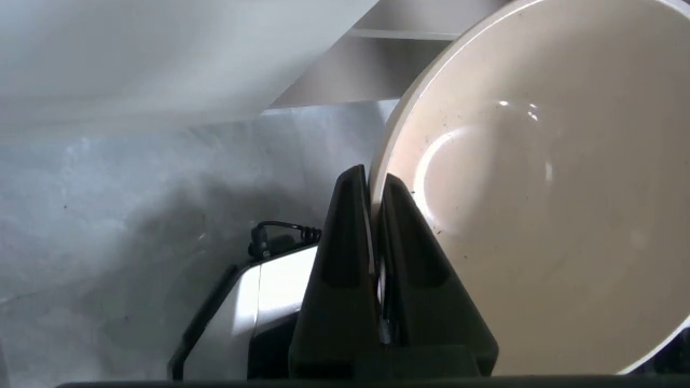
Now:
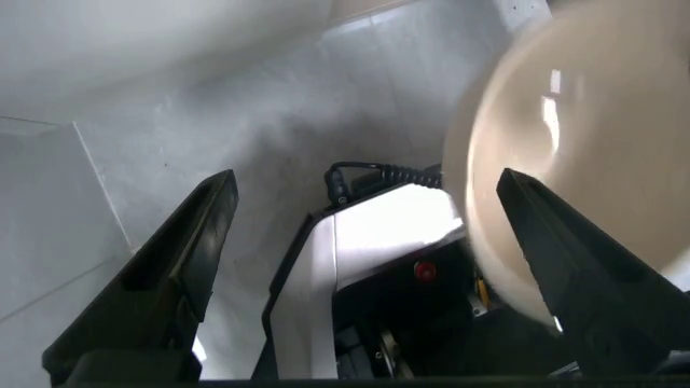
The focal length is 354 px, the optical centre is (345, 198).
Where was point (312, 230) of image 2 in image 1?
[238, 278]
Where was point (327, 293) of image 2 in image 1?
[245, 338]
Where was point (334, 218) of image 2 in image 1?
[260, 268]
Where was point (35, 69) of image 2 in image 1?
[12, 97]
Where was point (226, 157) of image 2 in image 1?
[138, 207]
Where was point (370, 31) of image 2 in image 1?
[289, 118]
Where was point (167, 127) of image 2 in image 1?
[77, 169]
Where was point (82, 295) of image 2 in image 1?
out of view
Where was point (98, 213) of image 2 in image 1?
out of view
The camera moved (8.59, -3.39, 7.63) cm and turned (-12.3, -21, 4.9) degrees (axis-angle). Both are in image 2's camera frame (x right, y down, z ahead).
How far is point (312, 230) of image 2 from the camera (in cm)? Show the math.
Match in image 1: (238, 278)
Lens distortion: small
Without the rotation = (238, 278) rotated by (12.3, 21, -4.9) degrees = (376, 201)
Disparity in x = 376 - 312 = 64 px
Pixels from centre = 376 - 345 = 31 px
Depth = (focal length * move right - pixels from centre * move ahead) / disparity = (354 * 8.59 - 31 * 7.63) / 64 = (3040.86 - 236.53) / 64 = 2804.33 / 64 = 43.8 cm
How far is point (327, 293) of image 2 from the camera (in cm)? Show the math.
Match in image 1: (245, 338)
Lens distortion: small
Without the rotation = (245, 338) rotated by (12.3, 21, -4.9) degrees = (388, 255)
Disparity in x = 388 - 327 = 61 px
Pixels from centre = 388 - 345 = 43 px
Depth = (focal length * move right - pixels from centre * move ahead) / disparity = (354 * 8.59 - 43 * 7.63) / 61 = (3040.86 - 328.09) / 61 = 2712.77 / 61 = 44.5 cm
